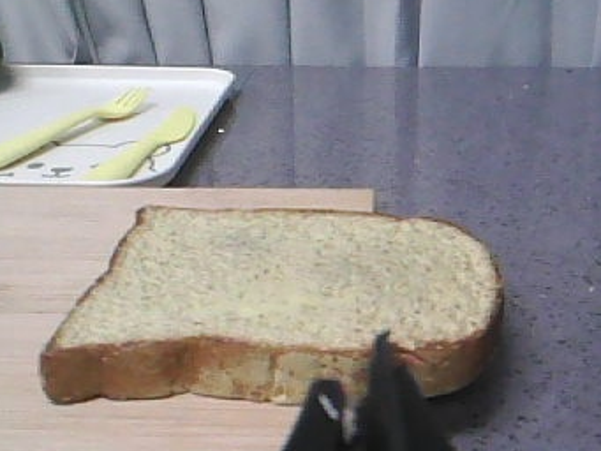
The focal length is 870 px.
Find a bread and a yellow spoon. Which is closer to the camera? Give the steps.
Bread: pixel (214, 303), depth ≈ 28.5 cm
Yellow spoon: pixel (178, 124), depth ≈ 57.8 cm
Compare the depths: 28.5 < 57.8
Closer: bread
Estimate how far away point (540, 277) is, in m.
0.381
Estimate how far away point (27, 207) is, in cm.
41.3
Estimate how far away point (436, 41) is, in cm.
75.8
